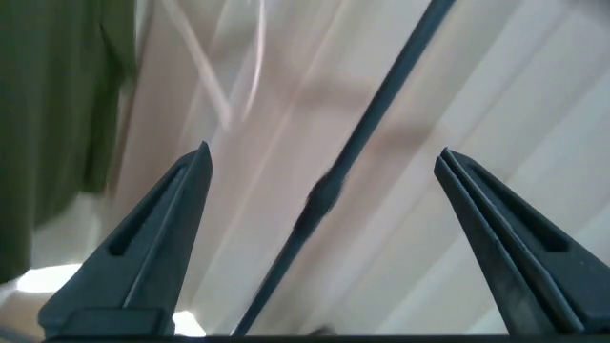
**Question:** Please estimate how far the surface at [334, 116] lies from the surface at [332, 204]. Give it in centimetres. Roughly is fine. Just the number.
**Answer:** 19

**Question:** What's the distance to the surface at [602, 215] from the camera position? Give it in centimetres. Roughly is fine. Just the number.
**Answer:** 58

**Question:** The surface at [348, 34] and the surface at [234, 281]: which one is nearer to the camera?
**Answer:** surface at [348, 34]

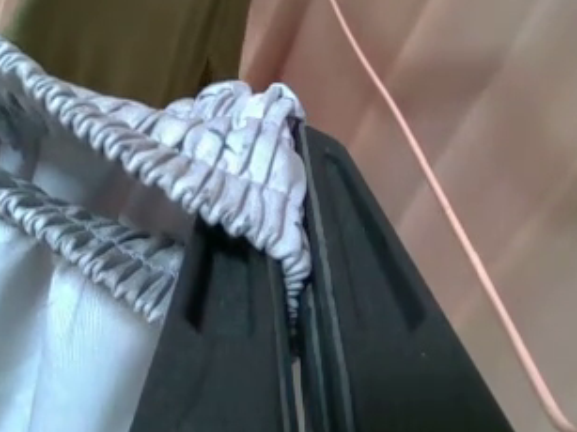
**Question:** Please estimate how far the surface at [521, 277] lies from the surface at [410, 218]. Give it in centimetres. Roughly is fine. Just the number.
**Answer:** 11

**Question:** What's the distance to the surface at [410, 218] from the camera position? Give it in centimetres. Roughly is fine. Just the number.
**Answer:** 58

